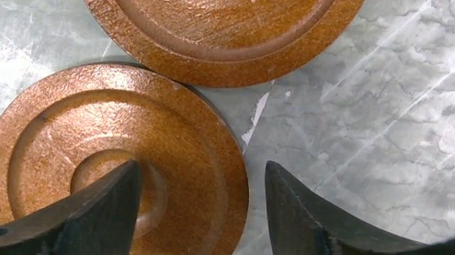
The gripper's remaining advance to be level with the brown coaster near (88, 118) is 1.4 cm.
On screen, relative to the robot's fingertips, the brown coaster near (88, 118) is higher.
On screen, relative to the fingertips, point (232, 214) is lower.
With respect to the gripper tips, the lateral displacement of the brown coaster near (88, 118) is 4.6 cm to the left.
